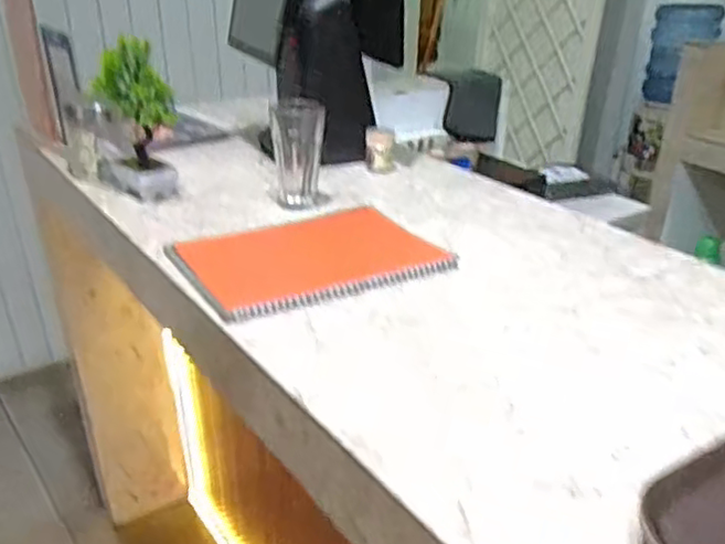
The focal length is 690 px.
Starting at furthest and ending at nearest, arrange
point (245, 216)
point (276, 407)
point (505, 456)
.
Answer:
point (245, 216) > point (276, 407) > point (505, 456)

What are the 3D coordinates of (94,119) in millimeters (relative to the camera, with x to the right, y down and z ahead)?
(-464, -258, 1241)

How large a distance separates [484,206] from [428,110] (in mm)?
1090

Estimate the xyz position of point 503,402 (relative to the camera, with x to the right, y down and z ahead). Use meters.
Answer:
(0.130, 0.120, 0.629)

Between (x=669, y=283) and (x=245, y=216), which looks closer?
(x=669, y=283)

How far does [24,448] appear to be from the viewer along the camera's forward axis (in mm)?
2386

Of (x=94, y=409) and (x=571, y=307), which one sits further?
(x=94, y=409)

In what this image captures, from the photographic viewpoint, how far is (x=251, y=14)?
137.3cm

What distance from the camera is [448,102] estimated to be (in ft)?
7.275

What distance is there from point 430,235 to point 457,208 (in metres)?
0.169

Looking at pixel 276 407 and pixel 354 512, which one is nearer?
pixel 354 512

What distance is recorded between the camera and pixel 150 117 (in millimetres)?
1120

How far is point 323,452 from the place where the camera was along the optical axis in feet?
2.030

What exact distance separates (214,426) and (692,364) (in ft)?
4.815

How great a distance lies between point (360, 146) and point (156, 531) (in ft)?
4.890

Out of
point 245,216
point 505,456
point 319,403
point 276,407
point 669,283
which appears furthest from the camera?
point 245,216

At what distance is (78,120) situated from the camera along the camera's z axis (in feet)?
4.064

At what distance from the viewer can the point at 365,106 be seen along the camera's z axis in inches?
52.85

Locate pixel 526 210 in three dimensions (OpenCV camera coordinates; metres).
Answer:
(0.267, -0.097, 1.153)

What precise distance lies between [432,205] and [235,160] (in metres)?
0.437

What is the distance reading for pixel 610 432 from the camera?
0.610 meters

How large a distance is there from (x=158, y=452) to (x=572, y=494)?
185.3 centimetres

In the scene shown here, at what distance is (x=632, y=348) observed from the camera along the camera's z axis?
0.754 meters
